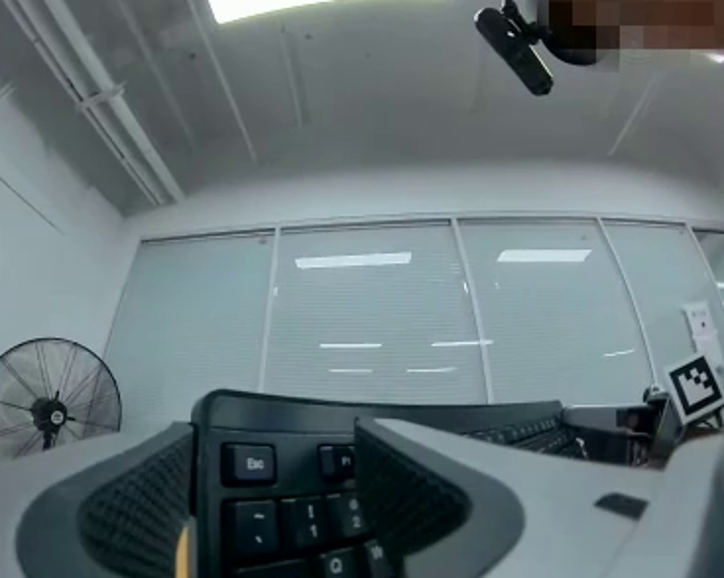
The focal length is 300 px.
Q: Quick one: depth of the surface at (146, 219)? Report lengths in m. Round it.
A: It's roughly 1.14 metres from the lens.
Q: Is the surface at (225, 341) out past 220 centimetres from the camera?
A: no
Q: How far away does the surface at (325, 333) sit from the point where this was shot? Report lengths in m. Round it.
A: Close to 1.01 metres.
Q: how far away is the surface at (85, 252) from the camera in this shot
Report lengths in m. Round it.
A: The camera is 0.92 metres from the surface at (85, 252).
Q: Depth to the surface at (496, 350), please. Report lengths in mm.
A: That's 1009 millimetres.
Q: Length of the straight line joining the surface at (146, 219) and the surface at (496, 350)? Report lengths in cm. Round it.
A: Roughly 157 centimetres.
